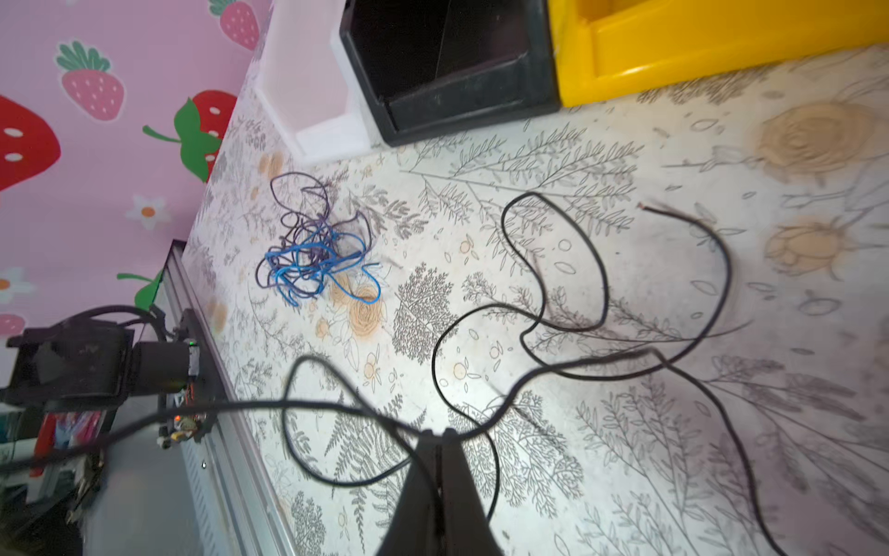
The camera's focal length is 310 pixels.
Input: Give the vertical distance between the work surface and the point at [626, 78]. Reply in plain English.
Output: It's 1.3 in up.
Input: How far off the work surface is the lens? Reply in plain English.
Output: It's 6.5 in up.
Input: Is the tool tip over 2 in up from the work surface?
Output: yes
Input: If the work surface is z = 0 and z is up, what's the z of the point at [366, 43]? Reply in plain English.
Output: It's 2.6 in up.
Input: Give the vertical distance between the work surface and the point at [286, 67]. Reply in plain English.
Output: Its height is 2.5 in.
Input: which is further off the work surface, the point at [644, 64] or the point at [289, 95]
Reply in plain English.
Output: It's the point at [289, 95].
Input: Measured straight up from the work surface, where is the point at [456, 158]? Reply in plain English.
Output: Its height is 0.0 in.
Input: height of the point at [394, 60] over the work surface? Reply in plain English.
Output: It's 1.8 in up.
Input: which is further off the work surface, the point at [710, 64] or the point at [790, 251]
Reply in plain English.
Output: It's the point at [710, 64].
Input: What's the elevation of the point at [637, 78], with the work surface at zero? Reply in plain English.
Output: Its height is 1.2 in.
